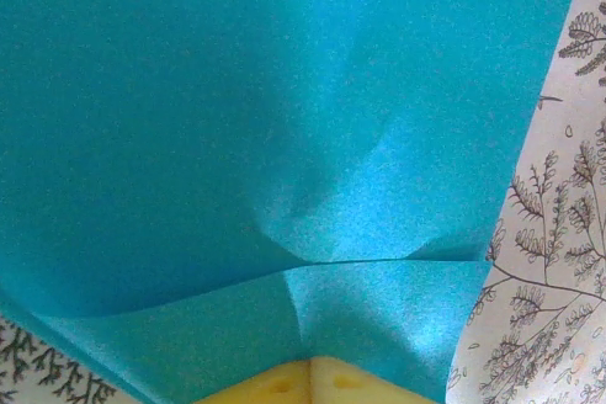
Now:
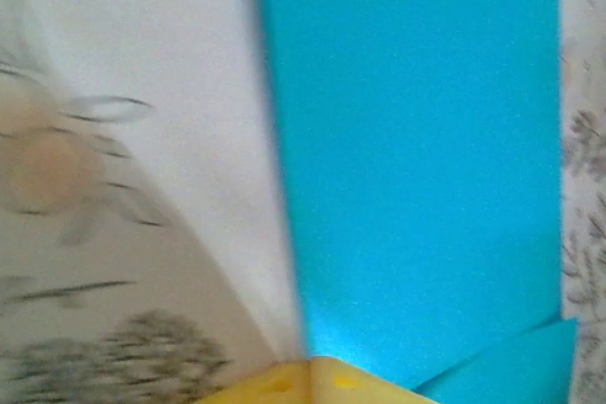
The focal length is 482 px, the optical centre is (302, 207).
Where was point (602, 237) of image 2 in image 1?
[588, 181]
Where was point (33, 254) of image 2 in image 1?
out of view
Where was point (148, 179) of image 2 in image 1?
out of view
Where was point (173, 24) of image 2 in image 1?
out of view
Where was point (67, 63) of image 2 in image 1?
out of view
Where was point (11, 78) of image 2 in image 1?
out of view
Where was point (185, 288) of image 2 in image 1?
out of view
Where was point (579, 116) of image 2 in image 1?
out of view
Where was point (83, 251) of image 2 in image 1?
out of view
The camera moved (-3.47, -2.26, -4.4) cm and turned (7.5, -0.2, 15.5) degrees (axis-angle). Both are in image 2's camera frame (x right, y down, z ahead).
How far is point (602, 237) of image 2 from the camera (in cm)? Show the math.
Same point in image 1: (588, 181)
Lens distortion: small
Without the rotation = (588, 181) rotated by (-7.5, 0.2, -15.5) degrees = (579, 168)
Disparity in y = 168 - 237 = -69 px
Pixels from centre = 168 - 207 = -39 px
Depth = (focal length * move down - pixels from centre * move ahead) / disparity = (482 * (-2.26) - (-39) * (-4.4)) / (-69) = (-1089.32 - 171.6) / (-69) = -1260.92 / (-69) = 18.3 cm
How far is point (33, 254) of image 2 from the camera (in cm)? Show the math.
Same point in image 1: out of view, so can't triangulate
Depth ~ 6.6 cm
